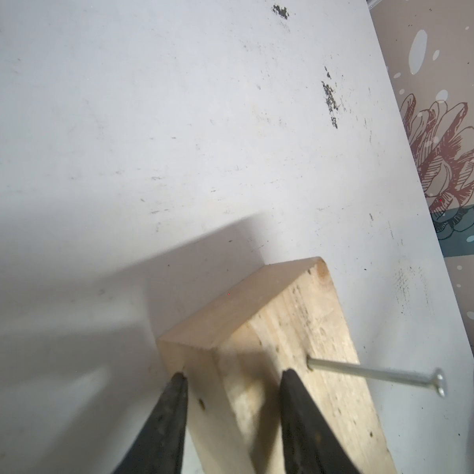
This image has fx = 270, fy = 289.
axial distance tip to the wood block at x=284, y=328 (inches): 0.5
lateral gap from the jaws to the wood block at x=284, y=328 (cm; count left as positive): -2.1
